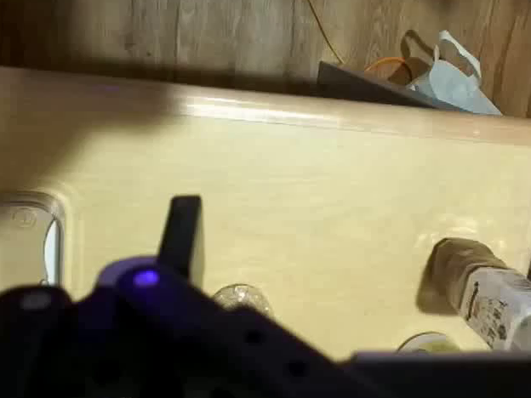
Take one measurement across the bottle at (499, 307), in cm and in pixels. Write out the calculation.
True size ≈ 6.6 cm
Endpoints: (479, 333), (523, 276)
Size in the image = sqrt((523 - 479)^2 + (333 - 276)^2) = 72 px
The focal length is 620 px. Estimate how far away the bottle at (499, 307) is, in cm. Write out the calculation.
Depth = focal length * true size / size in the image = 620 * 6.6 / 72 = 56.8 cm
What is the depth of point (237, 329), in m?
0.094
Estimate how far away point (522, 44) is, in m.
1.449
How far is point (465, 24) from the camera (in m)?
1.419
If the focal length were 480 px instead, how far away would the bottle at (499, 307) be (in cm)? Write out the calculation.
Depth = focal length * true size / size in the image = 480 * 6.6 / 72 = 44.0 cm
